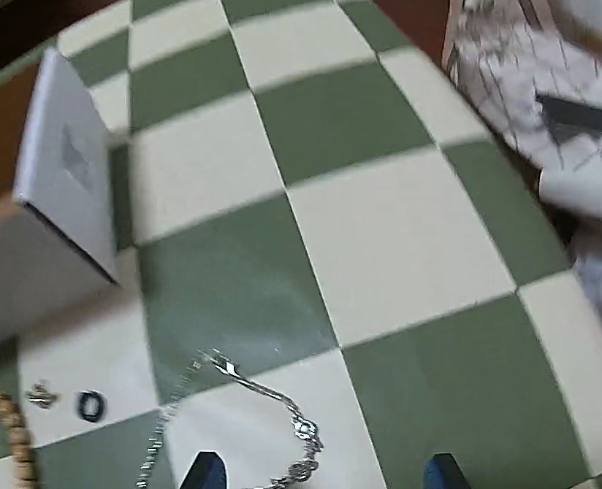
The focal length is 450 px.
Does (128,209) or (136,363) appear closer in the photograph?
(136,363)

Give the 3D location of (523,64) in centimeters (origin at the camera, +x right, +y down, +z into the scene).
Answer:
(31.3, -28.2, 56.9)

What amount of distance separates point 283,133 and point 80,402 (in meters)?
0.158

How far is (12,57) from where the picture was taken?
4.495 feet

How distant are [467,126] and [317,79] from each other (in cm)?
8.6

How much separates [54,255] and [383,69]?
19.1cm

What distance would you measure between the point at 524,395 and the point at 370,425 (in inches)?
2.30

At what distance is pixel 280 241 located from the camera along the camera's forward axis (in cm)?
19.1

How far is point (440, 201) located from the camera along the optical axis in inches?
7.45

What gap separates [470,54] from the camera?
578 millimetres

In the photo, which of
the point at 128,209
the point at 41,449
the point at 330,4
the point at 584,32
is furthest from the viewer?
the point at 584,32

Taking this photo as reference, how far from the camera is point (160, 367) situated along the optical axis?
0.171 m

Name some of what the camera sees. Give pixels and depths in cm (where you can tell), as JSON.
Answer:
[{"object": "small black ring", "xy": [88, 406]}, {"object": "small stud", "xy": [41, 393], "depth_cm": 17.4}, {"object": "thin silver chain", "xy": [248, 429]}]

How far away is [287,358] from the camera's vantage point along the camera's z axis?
164 millimetres

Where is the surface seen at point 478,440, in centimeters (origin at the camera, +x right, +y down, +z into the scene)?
(6.2, 6.6, 13.7)

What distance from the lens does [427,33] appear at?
963mm

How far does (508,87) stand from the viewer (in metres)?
0.543

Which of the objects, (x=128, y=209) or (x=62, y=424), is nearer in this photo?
(x=62, y=424)
